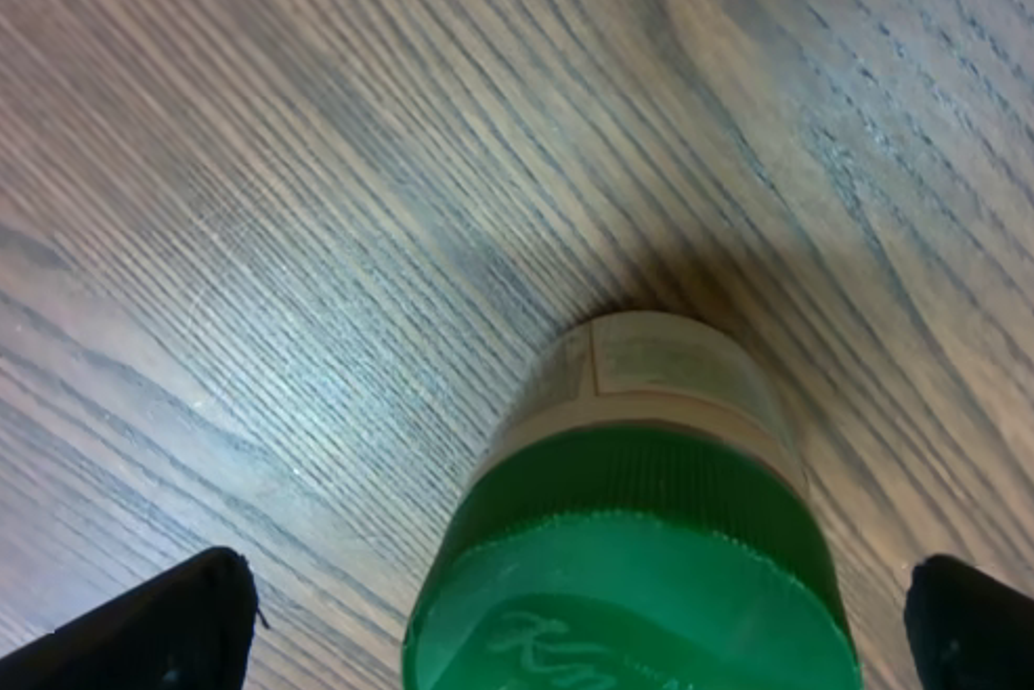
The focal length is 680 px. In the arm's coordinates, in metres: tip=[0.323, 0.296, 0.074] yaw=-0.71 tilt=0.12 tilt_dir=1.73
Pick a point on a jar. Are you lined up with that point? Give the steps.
Jar: pixel (628, 529)
Going straight down, the gripper lands at: (583, 586)
Error right in the picture ≈ 0.006 m
Error up in the picture ≈ 0.014 m
Picture right, in the arm's axes = (cos(yaw), sin(yaw)) = (cos(-0.71), sin(-0.71)) = (0.758, -0.652)
Picture up, in the arm's axes = (-sin(yaw), cos(yaw)) = (0.652, 0.758)
Move = error right × picture right + error up × picture up = 0.006 × (0.758, -0.652) + 0.014 × (0.652, 0.758) = (0.014, 0.007) m
Target = tip + move = (0.323, 0.296) + (0.014, 0.007) = (0.337, 0.303) m
Length of the move = √(0.014² + 0.007²) = 0.016 m
Lined up (within 0.02 m)? 0.016 < 0.02, so yes
